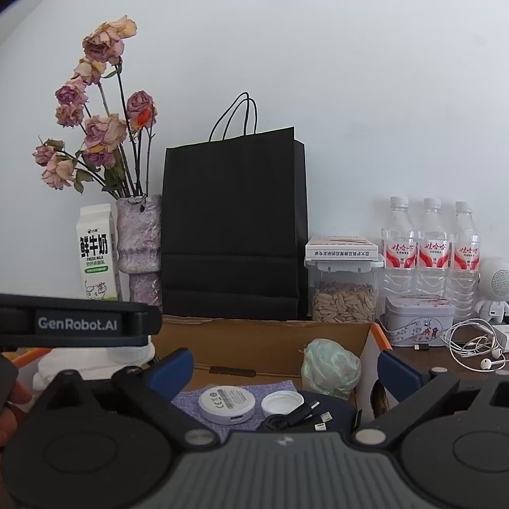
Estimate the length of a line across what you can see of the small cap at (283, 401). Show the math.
Physical span ≈ 3.0 cm
Edge pixels: (260, 405), (303, 399)
Span in pixels = √((303 − 260)² + (405 − 399)²) = 43 px
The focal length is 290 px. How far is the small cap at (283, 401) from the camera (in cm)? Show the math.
Depth = focal length × physical span / span in pixels = 290 × 3.0 / 43 = 20.2 cm
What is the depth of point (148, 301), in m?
0.53
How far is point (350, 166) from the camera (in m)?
0.50
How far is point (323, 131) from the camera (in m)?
0.50
